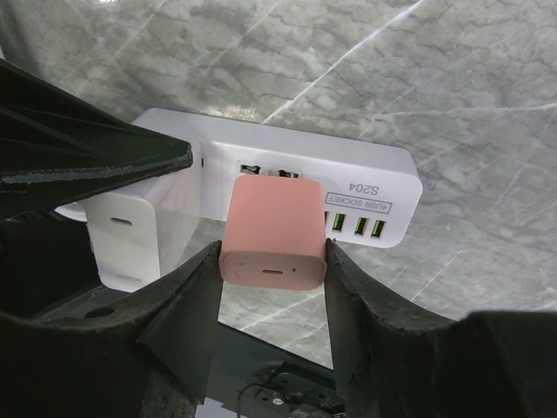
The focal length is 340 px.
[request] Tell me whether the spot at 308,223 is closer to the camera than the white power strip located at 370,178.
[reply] Yep.
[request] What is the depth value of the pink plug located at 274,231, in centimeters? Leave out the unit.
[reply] 13.5
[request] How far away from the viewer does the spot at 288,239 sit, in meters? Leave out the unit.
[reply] 0.133
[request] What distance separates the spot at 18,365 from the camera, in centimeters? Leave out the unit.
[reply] 4.0
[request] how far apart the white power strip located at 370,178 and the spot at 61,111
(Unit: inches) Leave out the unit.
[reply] 5.4
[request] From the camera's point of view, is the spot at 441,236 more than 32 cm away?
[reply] Nope.
